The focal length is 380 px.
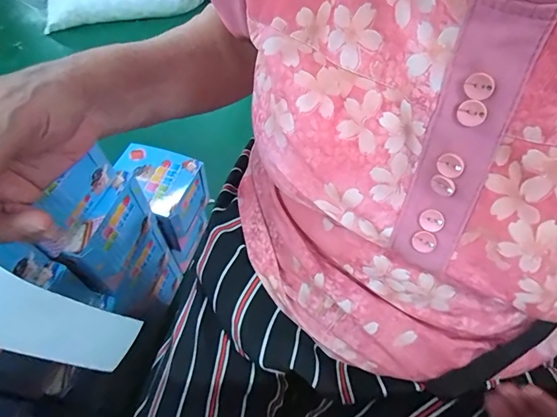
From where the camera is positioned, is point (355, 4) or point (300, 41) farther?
point (300, 41)

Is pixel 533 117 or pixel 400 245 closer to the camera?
pixel 533 117

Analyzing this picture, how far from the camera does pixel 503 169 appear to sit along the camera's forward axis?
18.1cm

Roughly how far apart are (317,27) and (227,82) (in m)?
0.15

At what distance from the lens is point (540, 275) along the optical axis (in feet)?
0.63

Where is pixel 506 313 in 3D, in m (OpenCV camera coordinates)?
(0.141, 0.063, 0.243)

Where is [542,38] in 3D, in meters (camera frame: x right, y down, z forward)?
(0.110, -0.071, 0.149)

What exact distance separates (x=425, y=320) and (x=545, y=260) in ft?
0.31

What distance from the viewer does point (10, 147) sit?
0.18m

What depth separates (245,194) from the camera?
35.8 cm

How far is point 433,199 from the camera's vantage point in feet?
0.68

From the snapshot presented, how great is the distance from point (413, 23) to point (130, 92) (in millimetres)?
184

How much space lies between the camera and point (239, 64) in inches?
13.35

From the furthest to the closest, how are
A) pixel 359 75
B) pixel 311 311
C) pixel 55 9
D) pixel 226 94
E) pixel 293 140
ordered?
pixel 55 9
pixel 226 94
pixel 311 311
pixel 293 140
pixel 359 75

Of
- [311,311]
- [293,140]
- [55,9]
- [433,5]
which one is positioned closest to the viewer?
[433,5]

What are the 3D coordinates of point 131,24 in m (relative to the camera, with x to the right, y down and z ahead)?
(-0.590, -0.743, 1.455)

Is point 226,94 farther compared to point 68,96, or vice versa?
point 226,94

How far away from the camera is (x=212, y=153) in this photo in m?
1.09

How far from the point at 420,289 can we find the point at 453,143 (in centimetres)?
10.3

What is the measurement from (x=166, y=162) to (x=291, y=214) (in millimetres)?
543

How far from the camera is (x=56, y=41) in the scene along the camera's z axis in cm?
148.6

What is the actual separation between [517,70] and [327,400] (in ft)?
0.94

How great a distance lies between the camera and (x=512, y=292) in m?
0.21
